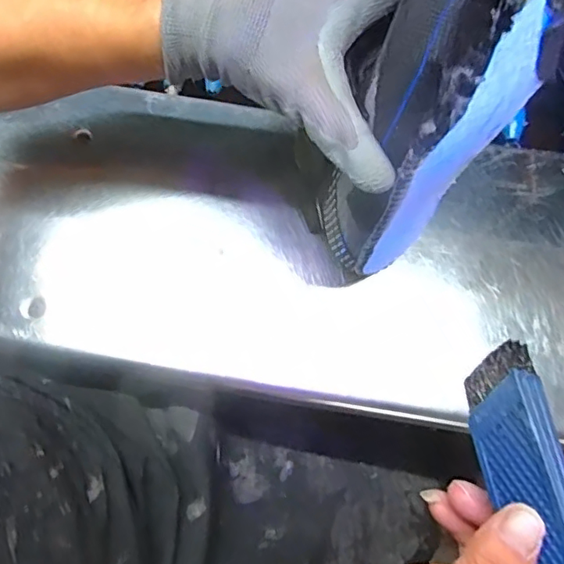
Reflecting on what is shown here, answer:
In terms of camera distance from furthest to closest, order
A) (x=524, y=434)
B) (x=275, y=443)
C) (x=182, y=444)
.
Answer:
(x=275, y=443) → (x=182, y=444) → (x=524, y=434)

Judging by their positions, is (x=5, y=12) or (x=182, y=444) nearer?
(x=5, y=12)

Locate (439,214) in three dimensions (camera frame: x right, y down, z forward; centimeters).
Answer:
(12.5, -5.6, 44.8)

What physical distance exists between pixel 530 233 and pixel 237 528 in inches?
13.51

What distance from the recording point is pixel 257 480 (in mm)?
530

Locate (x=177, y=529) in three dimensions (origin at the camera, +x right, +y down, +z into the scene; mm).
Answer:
(-80, 184, 450)

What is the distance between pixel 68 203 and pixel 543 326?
380mm

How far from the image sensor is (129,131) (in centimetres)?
46.0

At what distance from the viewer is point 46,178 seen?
450mm

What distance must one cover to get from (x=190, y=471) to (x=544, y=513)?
11.39 inches

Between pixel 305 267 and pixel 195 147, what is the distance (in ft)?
0.45

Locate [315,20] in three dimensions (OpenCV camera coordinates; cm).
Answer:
(1.6, -12.7, 26.0)

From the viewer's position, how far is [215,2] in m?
0.28

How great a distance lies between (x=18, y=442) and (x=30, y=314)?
0.381 feet

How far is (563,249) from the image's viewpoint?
0.45m

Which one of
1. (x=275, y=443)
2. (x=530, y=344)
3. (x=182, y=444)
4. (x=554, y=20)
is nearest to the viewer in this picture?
(x=554, y=20)

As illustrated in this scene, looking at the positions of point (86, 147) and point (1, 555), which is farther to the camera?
point (86, 147)

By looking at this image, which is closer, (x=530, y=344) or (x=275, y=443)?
(x=530, y=344)

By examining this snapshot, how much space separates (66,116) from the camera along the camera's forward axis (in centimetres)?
46.0

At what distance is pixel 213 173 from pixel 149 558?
11.19 inches

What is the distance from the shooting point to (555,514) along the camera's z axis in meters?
0.25

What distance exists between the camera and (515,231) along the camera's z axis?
449 mm

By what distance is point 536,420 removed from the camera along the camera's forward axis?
263 millimetres
